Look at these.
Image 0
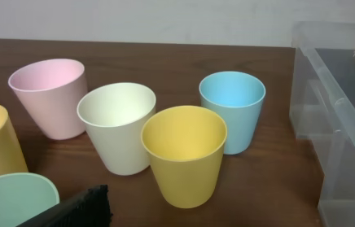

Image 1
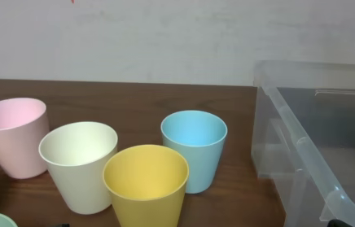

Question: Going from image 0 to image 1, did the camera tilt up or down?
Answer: up

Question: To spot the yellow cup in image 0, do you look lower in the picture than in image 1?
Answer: no

